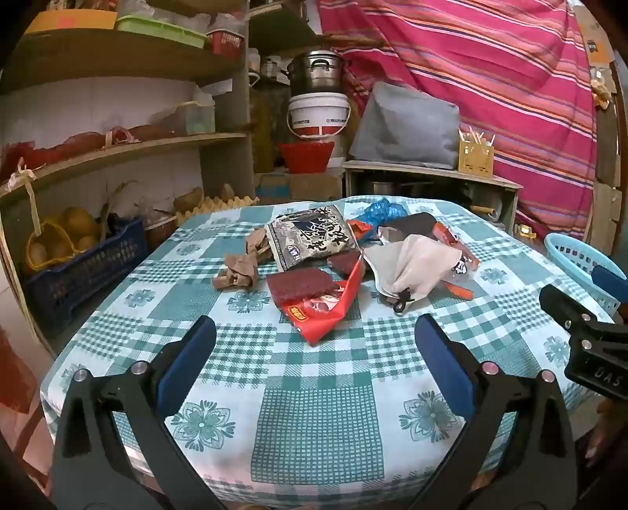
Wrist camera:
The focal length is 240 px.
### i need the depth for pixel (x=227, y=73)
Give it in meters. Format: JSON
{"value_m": 0.722}

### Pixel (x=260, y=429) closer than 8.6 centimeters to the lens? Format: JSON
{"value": false}

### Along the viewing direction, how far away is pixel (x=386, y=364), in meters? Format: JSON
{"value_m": 0.172}

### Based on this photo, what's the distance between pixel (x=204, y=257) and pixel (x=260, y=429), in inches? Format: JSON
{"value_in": 11.7}

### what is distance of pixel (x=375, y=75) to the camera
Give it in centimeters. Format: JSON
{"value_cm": 100.5}

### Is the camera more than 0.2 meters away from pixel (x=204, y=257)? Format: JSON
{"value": true}

